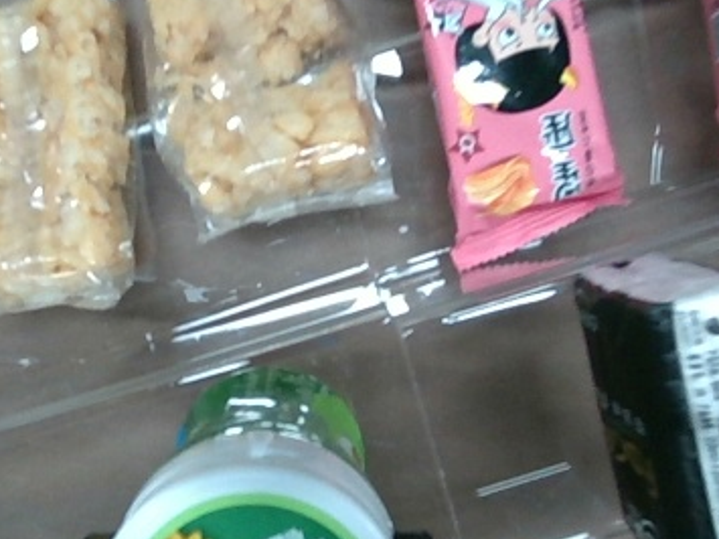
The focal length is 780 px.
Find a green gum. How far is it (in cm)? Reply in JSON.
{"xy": [266, 404], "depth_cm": 18.6}
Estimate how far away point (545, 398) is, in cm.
30.5
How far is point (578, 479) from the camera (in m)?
0.309
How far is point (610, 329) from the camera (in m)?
0.184
